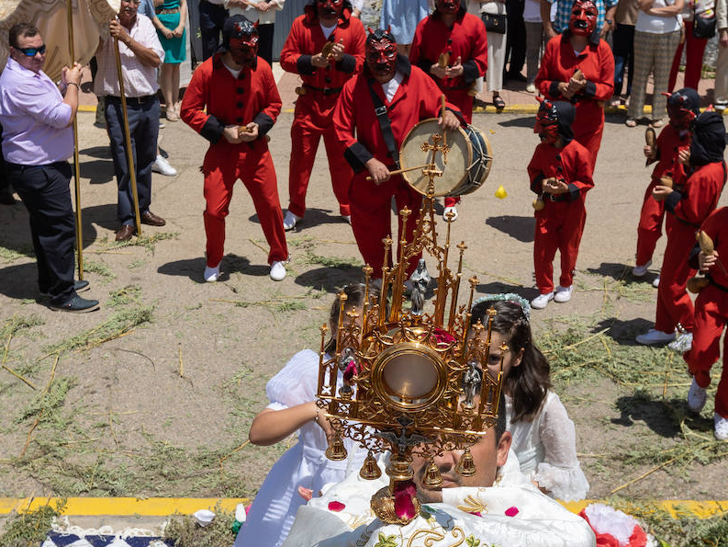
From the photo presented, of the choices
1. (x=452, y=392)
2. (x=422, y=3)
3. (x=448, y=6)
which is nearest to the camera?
(x=452, y=392)

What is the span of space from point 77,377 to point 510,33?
391 inches

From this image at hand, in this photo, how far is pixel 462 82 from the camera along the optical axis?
10427mm

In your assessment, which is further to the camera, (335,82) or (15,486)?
(335,82)

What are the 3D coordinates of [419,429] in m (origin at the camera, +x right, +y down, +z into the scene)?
(0.13, 0.38, 2.51)

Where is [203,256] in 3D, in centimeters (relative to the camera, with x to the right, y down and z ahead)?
(-150, -15, 975)

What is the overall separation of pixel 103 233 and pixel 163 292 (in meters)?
1.65

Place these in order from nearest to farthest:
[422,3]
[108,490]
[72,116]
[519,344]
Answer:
[519,344]
[108,490]
[72,116]
[422,3]

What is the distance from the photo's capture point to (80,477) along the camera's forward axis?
6.28 meters

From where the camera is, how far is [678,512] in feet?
18.9

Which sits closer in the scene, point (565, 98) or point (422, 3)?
point (565, 98)

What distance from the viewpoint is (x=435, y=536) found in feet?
8.36

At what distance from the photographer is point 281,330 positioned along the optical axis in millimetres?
8257

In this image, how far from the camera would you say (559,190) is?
805 cm

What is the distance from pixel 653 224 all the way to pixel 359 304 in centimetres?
507

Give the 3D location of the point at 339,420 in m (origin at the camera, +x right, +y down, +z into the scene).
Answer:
(-0.06, 0.36, 2.55)

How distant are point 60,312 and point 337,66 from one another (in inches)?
129

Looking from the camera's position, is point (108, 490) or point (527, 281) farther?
point (527, 281)

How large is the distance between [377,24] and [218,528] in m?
12.0

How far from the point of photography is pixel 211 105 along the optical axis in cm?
877

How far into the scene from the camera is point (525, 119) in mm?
13954

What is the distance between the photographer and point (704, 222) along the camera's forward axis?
6.80 metres

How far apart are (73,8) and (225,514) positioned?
509 cm
